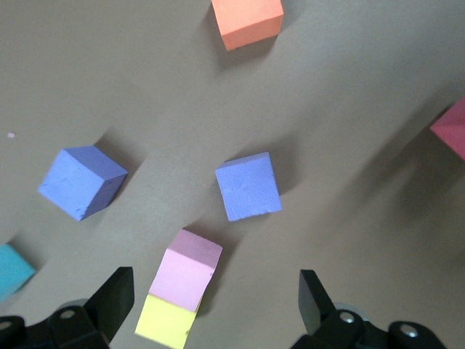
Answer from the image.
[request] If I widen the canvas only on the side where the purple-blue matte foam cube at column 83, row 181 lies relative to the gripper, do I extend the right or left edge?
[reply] left
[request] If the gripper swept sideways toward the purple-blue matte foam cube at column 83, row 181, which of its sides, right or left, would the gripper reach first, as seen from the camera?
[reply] right
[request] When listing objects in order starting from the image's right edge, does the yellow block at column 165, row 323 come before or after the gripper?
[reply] after
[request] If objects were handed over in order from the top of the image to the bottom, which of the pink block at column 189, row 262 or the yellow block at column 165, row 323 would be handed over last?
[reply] the yellow block
